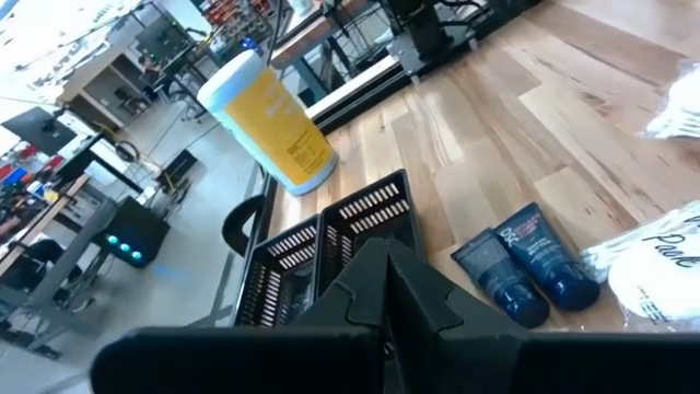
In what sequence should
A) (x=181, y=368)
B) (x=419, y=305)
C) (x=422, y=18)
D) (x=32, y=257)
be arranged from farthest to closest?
1. (x=32, y=257)
2. (x=422, y=18)
3. (x=419, y=305)
4. (x=181, y=368)

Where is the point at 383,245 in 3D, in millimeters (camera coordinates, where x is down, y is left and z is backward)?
(13, -9, -99)

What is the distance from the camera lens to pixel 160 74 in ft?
16.06

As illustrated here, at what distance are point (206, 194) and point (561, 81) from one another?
146.36 inches

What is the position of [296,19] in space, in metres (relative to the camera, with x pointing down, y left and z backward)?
(-0.929, 0.285, -1.807)

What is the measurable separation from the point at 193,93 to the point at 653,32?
5.59 m

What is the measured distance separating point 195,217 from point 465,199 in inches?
137.51

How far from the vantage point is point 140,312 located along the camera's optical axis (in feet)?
9.12

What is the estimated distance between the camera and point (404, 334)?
0.263 ft

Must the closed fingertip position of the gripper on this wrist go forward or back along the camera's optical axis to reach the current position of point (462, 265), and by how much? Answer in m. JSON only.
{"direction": "forward", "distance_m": 0.213}

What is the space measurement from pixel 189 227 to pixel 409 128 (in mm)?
3299

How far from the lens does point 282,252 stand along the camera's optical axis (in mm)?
458

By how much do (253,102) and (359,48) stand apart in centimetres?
252.0

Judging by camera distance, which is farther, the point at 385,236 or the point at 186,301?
the point at 186,301

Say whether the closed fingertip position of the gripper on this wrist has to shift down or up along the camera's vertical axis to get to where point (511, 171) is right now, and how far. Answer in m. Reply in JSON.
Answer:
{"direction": "up", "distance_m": 0.050}

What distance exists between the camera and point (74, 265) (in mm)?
3167

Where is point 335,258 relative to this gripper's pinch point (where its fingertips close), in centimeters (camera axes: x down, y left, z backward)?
(4.5, 2.9, -28.2)

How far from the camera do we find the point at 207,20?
4.82 metres

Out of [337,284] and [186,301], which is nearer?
[337,284]

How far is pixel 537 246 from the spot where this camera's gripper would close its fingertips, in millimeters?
215

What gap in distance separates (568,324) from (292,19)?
6.702 feet

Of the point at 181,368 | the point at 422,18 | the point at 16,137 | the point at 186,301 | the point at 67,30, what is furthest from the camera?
the point at 67,30

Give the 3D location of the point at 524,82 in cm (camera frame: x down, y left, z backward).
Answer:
(-15.1, -22.0, -45.0)

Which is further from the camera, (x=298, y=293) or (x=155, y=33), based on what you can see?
(x=155, y=33)

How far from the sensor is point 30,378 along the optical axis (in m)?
3.10

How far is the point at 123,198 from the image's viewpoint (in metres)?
3.40

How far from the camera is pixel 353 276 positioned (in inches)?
3.06
